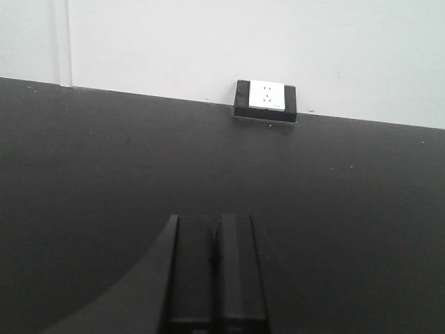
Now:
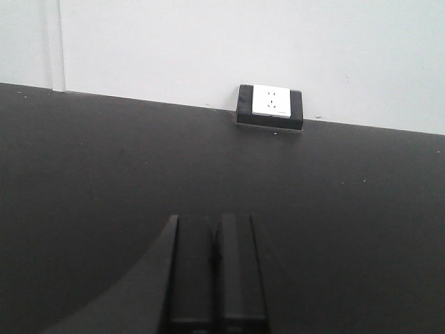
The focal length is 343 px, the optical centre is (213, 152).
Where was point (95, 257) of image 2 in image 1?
[110, 227]
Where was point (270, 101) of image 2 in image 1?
[266, 96]
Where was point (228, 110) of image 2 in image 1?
[226, 105]
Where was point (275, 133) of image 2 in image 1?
[270, 125]
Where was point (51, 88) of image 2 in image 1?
[59, 83]
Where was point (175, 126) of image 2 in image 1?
[177, 119]
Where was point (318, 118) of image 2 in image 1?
[310, 112]
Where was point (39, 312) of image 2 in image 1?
[66, 268]
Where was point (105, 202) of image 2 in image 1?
[116, 183]
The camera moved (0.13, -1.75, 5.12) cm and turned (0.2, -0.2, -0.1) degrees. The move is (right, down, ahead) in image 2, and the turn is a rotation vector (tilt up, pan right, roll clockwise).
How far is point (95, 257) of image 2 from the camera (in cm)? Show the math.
In image 1: (110, 227)
Lens distortion: small
With the camera's turn undone = (110, 227) rotated by (-0.2, 0.2, 0.1) degrees = (111, 228)
Disparity in y = 228 − 257 = -29 px
Pixels from centre = 228 − 152 = 76 px
Depth = (focal length × move down − pixels from centre × move ahead) ÷ disparity = (343 × (-1.75) − 76 × 5.12) ÷ (-29) = (-600.25 − 389.12) ÷ (-29) = -989.37 ÷ (-29) = 34.1 cm
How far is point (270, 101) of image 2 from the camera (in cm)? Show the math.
In image 1: (266, 96)
Lens distortion: small
With the camera's turn undone = (266, 96) rotated by (-0.2, 0.2, 0.1) degrees = (267, 97)
Disparity in y = 97 − 101 = -4 px, too small to triangulate
Estimated depth ≈ 77.9 cm
